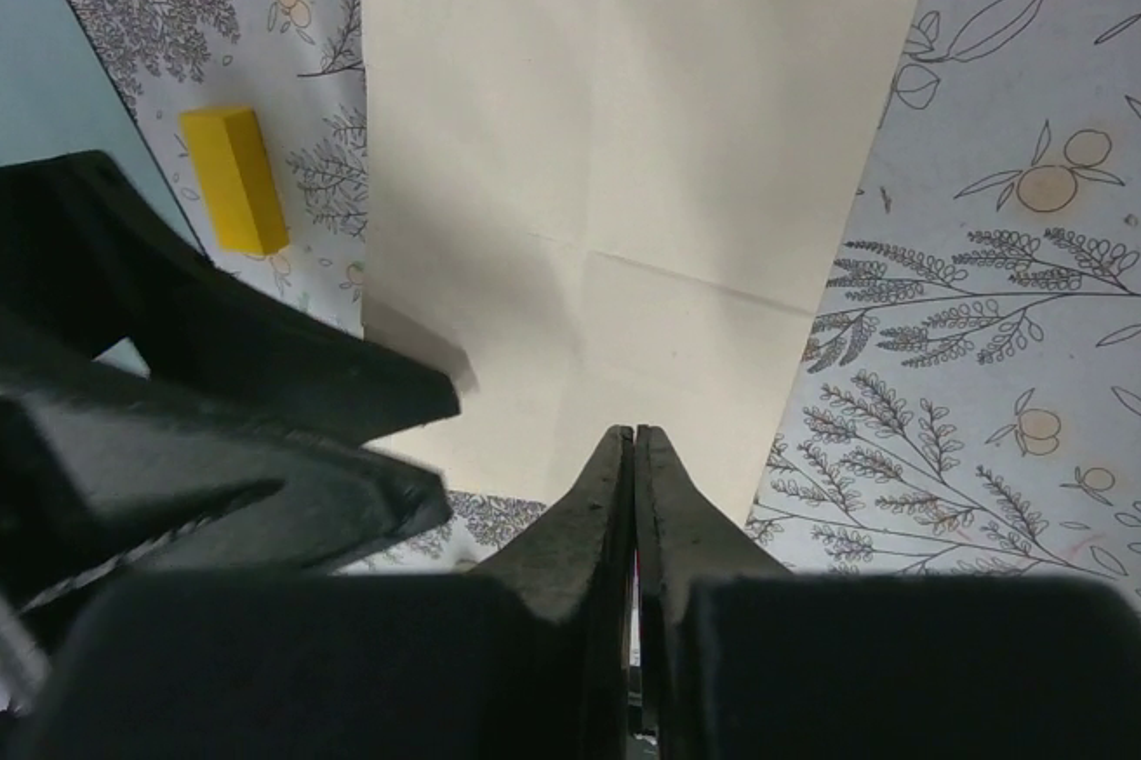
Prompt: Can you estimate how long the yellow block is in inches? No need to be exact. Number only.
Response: 2

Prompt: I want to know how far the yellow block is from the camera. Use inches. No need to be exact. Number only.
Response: 10

